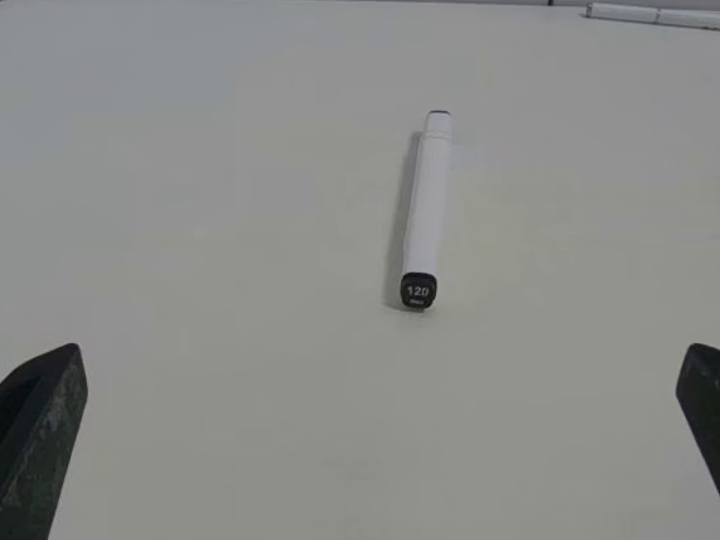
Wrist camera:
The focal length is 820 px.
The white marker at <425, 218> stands 16 mm high.
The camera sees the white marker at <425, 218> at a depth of 328 mm.
